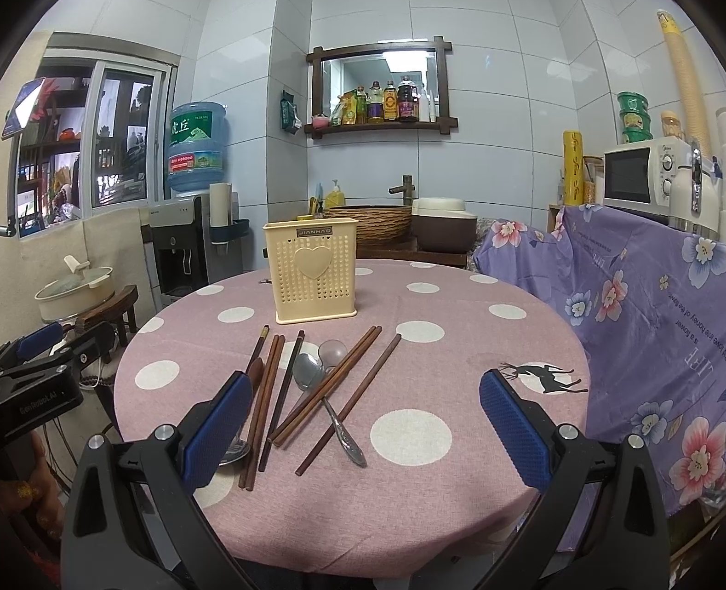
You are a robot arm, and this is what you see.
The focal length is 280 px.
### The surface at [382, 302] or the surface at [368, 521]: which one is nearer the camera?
the surface at [368, 521]

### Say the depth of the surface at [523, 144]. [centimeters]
110.0 centimetres

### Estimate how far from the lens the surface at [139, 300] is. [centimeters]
94.6 centimetres

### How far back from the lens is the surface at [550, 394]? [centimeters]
24.6 centimetres

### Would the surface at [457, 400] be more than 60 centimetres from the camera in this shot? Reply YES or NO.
NO

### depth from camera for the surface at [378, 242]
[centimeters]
105.8 centimetres

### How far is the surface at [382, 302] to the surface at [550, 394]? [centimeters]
33.8 centimetres

